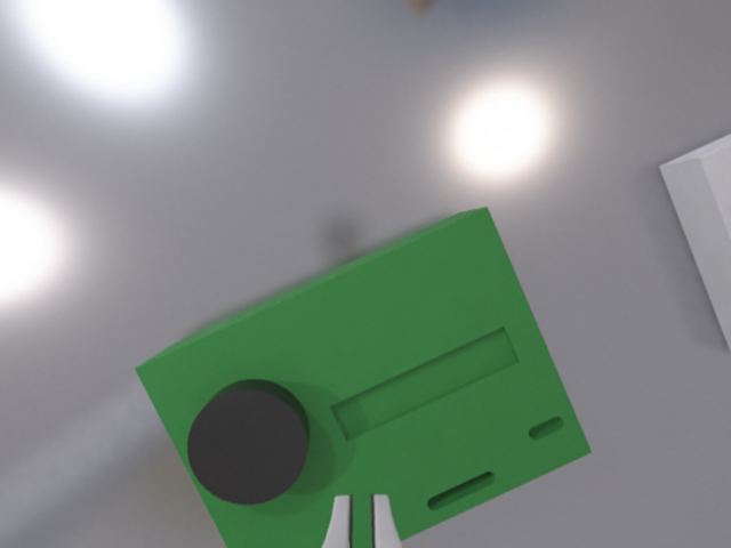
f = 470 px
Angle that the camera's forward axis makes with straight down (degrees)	5
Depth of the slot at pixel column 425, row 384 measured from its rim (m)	0.004
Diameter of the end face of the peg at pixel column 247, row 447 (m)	0.050
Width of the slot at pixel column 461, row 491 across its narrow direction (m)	0.007
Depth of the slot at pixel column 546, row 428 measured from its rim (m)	0.006
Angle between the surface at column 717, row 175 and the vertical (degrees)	90
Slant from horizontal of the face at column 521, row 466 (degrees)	0
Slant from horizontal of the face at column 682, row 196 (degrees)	90
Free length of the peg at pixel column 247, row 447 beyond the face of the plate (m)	0.015
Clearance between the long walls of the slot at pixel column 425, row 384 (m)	0.018
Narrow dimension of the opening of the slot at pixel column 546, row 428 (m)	0.006
